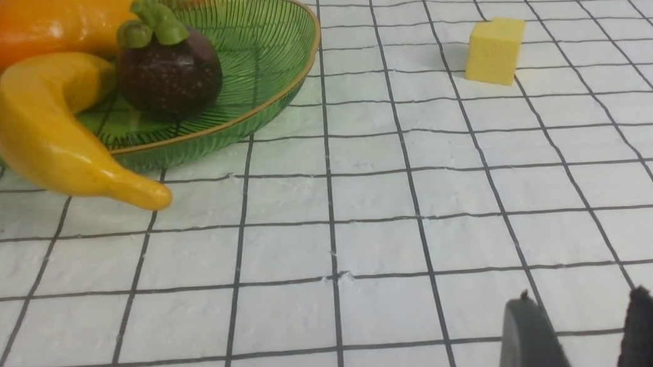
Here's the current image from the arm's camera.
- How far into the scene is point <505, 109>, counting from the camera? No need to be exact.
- 16 inches.
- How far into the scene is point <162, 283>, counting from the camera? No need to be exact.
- 11 inches.
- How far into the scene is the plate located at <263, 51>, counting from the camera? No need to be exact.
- 18 inches.
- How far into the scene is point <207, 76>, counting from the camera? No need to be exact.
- 15 inches.
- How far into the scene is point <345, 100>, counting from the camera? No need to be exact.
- 16 inches.
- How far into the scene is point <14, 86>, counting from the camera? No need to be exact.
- 12 inches.
